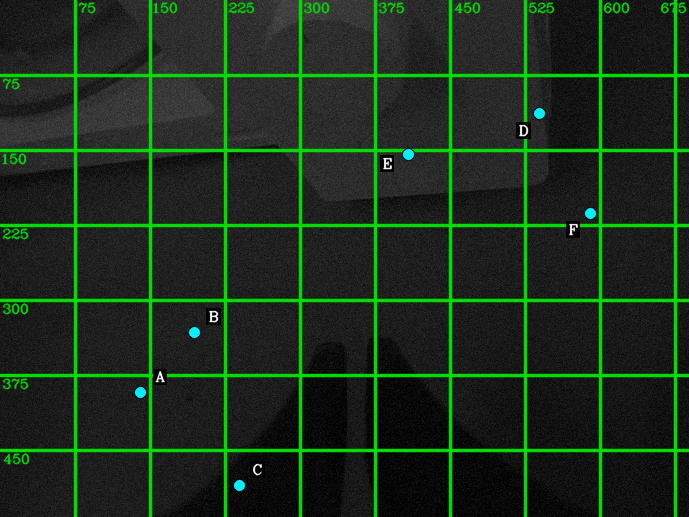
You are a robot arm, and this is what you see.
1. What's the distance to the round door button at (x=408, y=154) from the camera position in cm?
18.1 cm
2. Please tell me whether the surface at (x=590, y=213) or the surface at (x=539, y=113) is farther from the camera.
the surface at (x=590, y=213)
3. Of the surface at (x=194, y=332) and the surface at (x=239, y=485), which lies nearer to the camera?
the surface at (x=239, y=485)
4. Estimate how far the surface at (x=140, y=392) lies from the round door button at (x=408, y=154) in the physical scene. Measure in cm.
16.8 cm
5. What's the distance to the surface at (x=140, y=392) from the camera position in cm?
25.1 cm
